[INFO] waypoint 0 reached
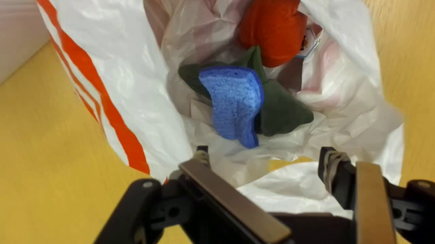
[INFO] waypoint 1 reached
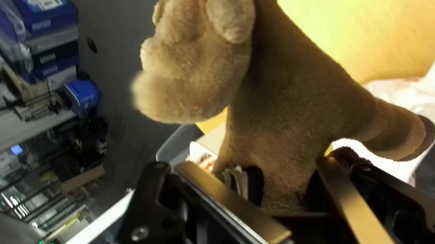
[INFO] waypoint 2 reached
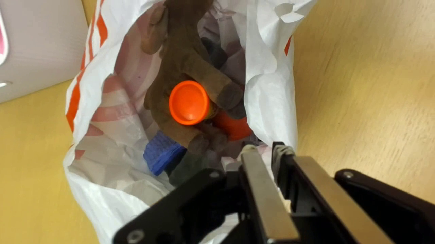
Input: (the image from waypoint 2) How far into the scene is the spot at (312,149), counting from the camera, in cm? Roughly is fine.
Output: 36 centimeters.
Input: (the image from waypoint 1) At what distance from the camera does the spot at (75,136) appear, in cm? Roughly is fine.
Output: 418 centimeters.
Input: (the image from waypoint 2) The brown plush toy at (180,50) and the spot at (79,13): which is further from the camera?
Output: The spot at (79,13).
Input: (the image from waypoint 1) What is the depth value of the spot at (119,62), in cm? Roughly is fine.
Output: 300 centimeters.
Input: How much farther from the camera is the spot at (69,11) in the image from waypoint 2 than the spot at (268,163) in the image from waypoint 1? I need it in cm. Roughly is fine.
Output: 27 centimeters.
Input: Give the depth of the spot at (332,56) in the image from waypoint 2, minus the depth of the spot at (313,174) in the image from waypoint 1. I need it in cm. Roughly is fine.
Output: 23 centimeters.
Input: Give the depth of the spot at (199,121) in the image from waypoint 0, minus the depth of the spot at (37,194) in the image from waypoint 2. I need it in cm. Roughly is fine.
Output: -16 centimeters.
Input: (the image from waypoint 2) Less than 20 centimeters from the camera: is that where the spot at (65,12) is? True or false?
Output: False.
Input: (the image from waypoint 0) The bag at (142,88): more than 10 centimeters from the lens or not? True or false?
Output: True.
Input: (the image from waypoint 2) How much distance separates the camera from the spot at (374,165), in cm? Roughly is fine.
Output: 35 centimeters.
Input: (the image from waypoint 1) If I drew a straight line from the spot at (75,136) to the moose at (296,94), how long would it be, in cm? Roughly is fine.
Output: 474 centimeters.
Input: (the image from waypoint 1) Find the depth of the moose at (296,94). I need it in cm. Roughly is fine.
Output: 11 centimeters.
